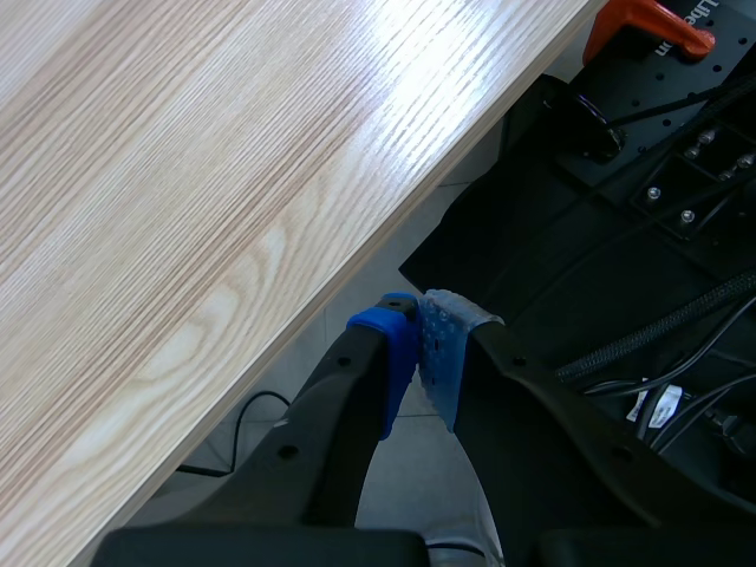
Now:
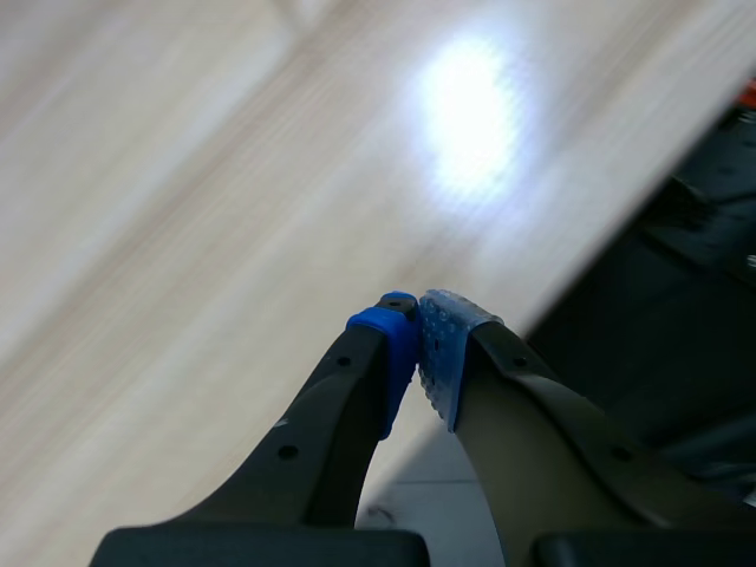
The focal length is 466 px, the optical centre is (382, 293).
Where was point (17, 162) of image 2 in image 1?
out of view
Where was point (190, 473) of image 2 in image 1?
[28, 376]
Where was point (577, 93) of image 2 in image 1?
out of view
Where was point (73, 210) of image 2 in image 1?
out of view
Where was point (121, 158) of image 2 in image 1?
out of view
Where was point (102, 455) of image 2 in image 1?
out of view
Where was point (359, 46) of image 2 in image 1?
out of view
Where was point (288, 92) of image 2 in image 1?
out of view
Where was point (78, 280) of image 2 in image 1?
out of view
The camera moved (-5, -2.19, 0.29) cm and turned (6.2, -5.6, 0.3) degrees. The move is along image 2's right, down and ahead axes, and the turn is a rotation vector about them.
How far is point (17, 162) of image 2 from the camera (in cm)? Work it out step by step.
In image 1: out of view, so can't triangulate
Depth ≈ 33.3 cm
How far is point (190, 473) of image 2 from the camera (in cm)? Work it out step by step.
In image 1: (28, 376)
Lens distortion: small
With the camera's turn undone = (28, 376) rotated by (-6.2, 5.6, -0.3) degrees = (88, 424)
Disparity in x = 88 − 190 = -102 px
Pixels from centre = 88 − 382 = -294 px
Depth = (focal length × move right − pixels from centre × move ahead) ÷ disparity = (466 × (-5) − (-294) × 0.29) ÷ (-102) = (-2330 − (-85.26)) ÷ (-102) = -2244.74 ÷ (-102) = 22.0 cm
